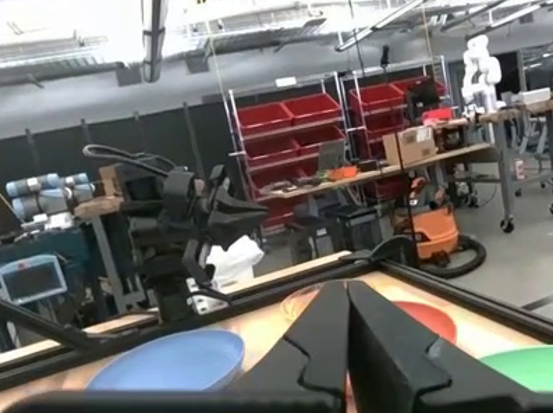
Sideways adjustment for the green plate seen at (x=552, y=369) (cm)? right 21 cm
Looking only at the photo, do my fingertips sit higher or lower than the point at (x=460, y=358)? higher
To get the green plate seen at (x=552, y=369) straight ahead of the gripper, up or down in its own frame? down
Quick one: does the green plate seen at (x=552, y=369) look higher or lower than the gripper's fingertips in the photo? lower
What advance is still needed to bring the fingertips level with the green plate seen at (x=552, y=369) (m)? 0.22 m
